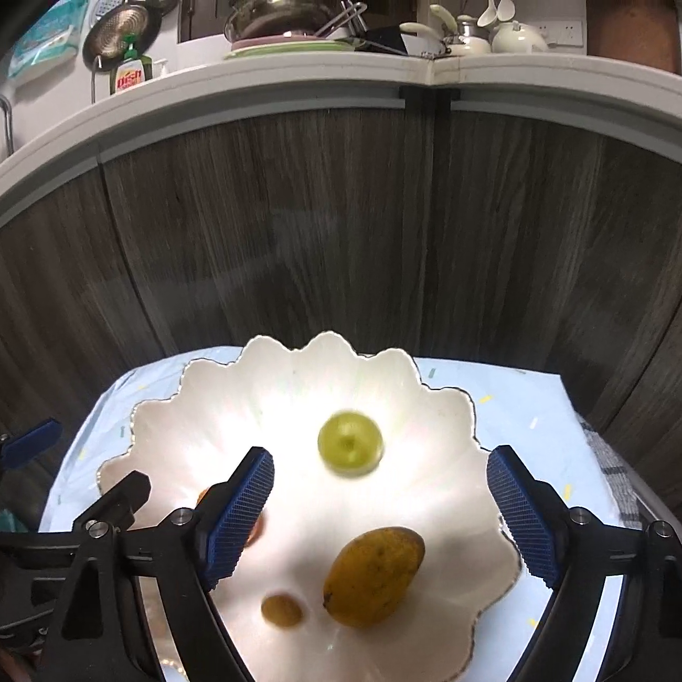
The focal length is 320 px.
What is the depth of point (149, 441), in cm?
20.4
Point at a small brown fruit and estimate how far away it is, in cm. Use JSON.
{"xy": [281, 610], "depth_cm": 15.4}
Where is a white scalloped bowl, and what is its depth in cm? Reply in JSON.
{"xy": [427, 419], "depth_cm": 23.6}
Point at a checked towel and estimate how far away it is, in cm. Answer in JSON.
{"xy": [610, 472], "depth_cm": 23.2}
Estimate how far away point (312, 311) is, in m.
0.486
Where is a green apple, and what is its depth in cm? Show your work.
Location: (349, 444)
Edges: (344, 410), (355, 476)
Span in pixels = √((355 − 344)² + (476 − 410)²) = 67 px
Real span ≈ 5.1 cm
Depth = focal length × real span / span in pixels = 320 × 5.1 / 67 = 24.4 cm
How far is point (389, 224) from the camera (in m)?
0.455
